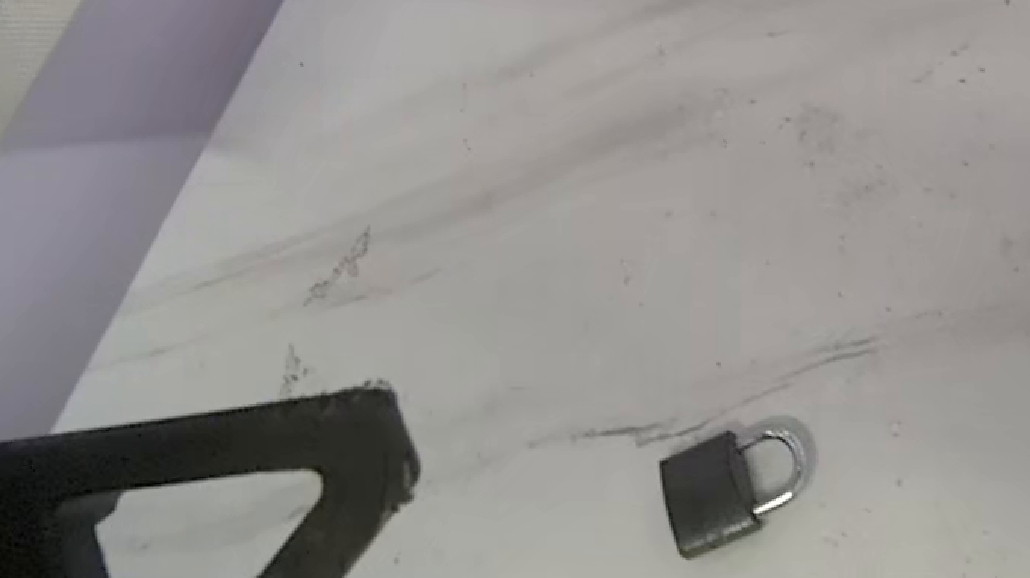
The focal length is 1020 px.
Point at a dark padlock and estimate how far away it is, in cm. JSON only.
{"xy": [709, 478], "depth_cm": 34.1}
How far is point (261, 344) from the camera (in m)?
0.515
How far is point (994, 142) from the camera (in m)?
0.357
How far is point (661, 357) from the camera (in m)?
0.387
